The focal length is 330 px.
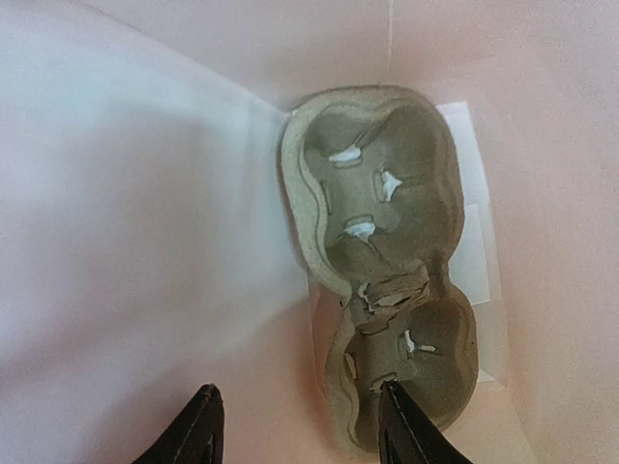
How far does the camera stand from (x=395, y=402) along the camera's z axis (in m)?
0.080

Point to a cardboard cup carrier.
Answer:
[382, 280]

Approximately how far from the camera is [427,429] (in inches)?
2.58

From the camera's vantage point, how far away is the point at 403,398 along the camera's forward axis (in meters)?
0.080

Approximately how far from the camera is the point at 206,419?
0.262 ft

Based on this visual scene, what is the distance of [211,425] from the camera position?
8.4 centimetres

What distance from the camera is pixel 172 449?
0.199ft
